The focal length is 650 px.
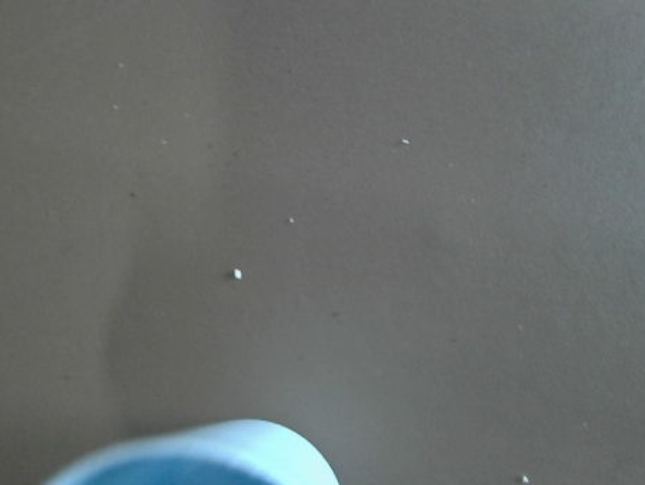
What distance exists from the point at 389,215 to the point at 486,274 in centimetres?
3.4

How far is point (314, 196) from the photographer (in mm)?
198

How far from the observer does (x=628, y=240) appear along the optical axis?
0.20 meters

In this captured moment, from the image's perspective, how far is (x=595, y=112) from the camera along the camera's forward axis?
0.644 ft

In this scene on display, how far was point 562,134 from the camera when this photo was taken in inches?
7.75

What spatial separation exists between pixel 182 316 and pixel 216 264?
0.063 feet

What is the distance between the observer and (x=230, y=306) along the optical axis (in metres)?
0.20

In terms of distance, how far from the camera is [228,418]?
20.2cm

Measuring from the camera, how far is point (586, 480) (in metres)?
0.20

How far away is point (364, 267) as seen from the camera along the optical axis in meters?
0.20

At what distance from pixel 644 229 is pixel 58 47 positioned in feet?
0.61

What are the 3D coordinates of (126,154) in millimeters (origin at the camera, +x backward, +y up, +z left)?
(-198, 27, 61)

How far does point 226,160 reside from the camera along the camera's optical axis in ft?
0.65

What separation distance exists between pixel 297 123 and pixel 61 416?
0.382 feet

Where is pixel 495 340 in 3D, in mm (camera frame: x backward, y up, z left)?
(-200, -29, -52)

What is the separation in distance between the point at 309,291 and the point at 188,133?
6.1cm

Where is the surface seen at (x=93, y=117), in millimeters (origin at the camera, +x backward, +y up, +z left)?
(-198, 39, 71)

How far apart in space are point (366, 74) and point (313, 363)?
8.9 centimetres
